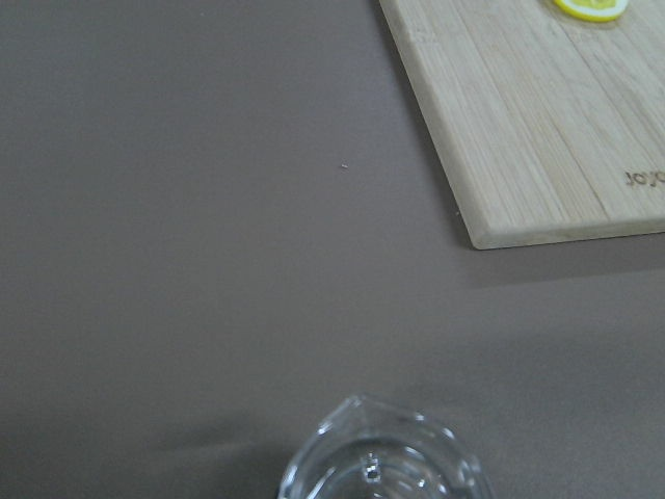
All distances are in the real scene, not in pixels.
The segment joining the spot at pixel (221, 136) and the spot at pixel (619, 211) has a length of eight inches.
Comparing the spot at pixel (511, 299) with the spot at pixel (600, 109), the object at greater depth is the spot at pixel (600, 109).
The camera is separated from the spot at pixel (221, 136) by ten inches.
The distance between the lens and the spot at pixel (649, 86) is twelve inches.
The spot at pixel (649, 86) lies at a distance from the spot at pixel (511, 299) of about seven inches.
